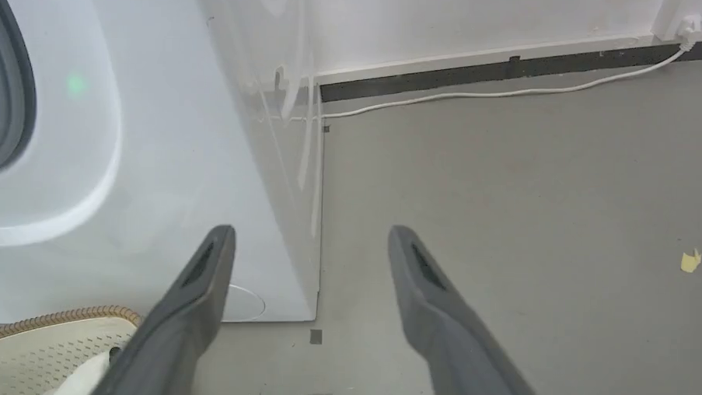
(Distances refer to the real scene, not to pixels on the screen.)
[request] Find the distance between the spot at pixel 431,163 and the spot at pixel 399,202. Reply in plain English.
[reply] The spot at pixel 431,163 and the spot at pixel 399,202 sit about 0.106 metres from each other.
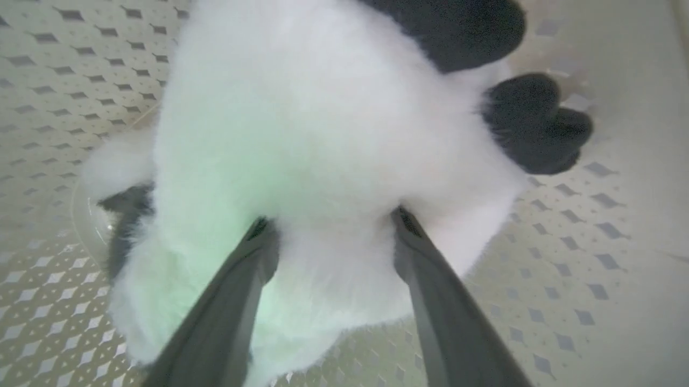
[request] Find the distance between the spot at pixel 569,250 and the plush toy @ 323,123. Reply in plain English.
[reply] The spot at pixel 569,250 and the plush toy @ 323,123 sit about 0.113 metres from each other.
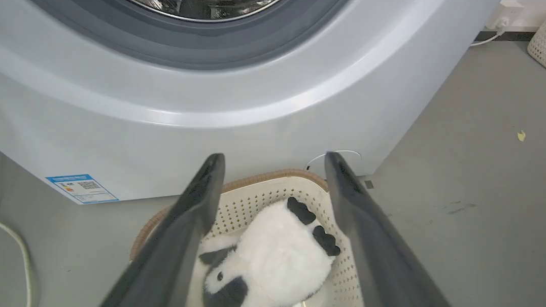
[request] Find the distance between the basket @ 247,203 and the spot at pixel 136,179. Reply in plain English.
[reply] The basket @ 247,203 and the spot at pixel 136,179 sit about 0.196 metres from each other.
